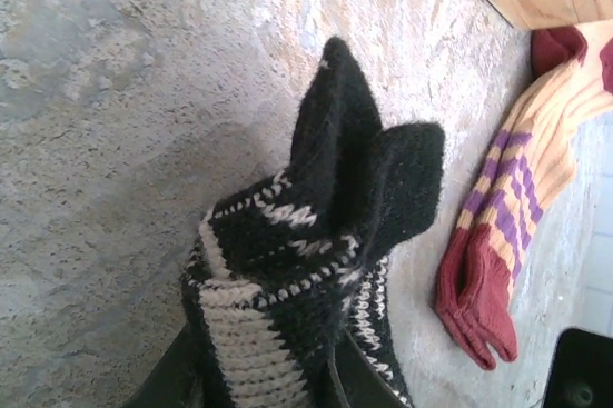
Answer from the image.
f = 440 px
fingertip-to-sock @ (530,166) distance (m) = 0.21
